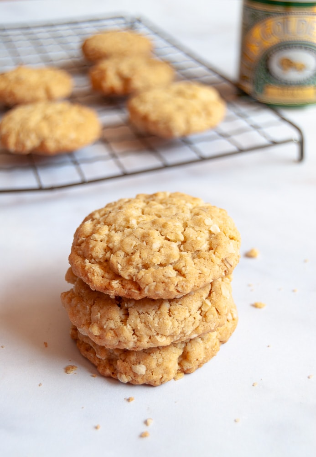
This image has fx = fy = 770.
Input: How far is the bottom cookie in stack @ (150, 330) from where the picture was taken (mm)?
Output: 329
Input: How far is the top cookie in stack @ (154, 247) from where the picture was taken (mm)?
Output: 334
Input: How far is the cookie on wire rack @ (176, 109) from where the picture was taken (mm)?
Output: 510
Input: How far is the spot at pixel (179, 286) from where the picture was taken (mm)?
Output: 321
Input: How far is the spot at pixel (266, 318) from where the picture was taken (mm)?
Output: 380
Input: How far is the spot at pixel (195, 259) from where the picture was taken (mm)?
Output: 331
